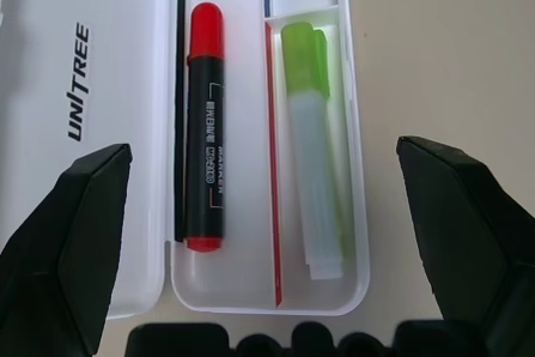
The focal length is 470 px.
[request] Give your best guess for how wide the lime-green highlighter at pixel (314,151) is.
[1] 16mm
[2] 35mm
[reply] [1]
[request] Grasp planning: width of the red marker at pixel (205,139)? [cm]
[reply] 1.6cm
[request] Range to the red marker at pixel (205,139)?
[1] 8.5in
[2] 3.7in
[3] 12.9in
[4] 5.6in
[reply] [1]
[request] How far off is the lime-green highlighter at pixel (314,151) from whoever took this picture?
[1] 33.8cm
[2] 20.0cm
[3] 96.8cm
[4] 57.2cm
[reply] [2]
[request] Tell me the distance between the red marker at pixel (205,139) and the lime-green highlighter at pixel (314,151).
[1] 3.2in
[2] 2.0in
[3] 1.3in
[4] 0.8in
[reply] [2]
